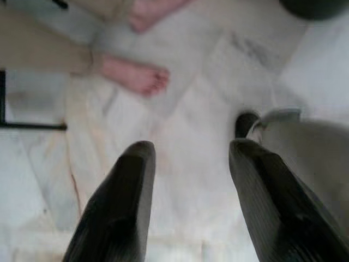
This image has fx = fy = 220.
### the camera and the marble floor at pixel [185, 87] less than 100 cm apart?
Yes

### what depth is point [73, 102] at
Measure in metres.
0.752 m

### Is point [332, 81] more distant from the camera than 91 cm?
No

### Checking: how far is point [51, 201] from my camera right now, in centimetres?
76.4 cm

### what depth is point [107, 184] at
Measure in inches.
2.6 in

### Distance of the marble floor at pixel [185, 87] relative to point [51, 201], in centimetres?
60.4 cm

